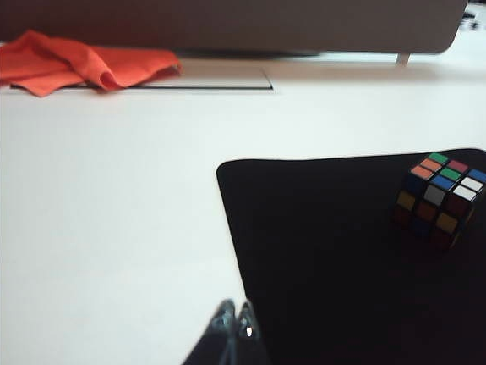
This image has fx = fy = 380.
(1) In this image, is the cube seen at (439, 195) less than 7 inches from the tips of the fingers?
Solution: Nope.
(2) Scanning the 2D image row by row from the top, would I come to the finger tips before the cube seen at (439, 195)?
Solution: Nope.
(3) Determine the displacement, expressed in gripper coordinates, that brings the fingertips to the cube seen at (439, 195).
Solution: 5.9 inches to the right, then 4.1 inches down, then 8.3 inches forward.
